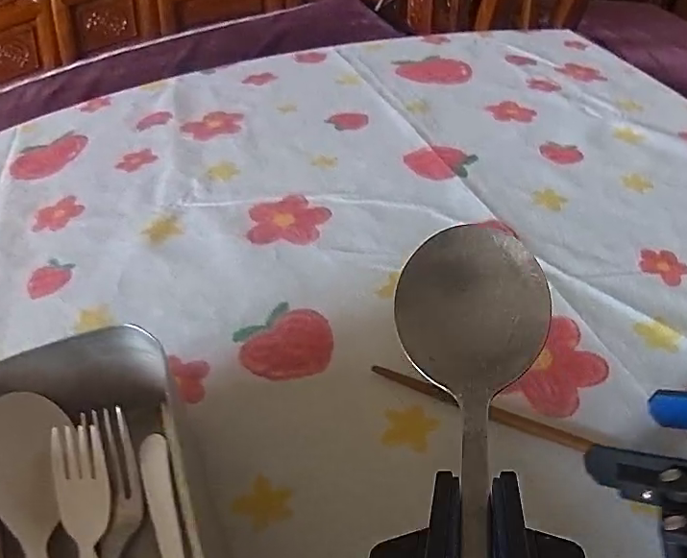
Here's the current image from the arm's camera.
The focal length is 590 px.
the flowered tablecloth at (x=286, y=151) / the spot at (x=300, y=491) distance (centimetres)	28.5
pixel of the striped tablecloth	no striped tablecloth in this image
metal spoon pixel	(x=473, y=313)
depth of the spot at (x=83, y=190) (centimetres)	43.5
